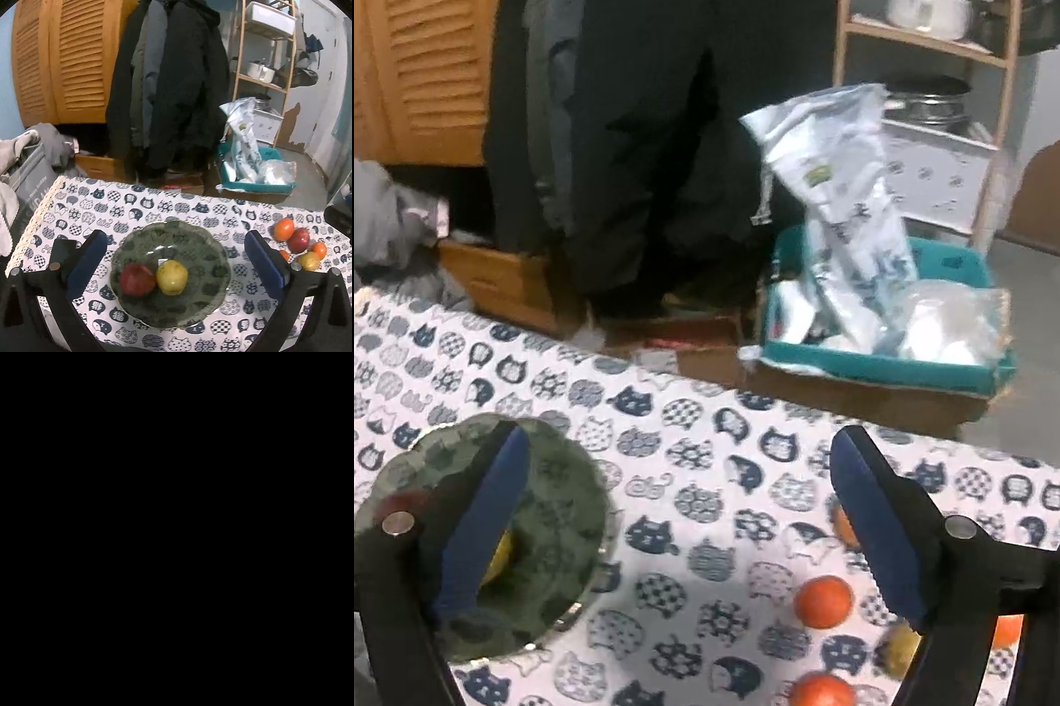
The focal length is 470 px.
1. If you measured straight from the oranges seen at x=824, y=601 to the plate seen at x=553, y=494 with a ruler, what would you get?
About 0.255 m.
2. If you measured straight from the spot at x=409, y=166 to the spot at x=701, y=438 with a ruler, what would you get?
About 0.993 m.
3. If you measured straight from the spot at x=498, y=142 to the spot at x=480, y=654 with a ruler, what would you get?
About 0.683 m.
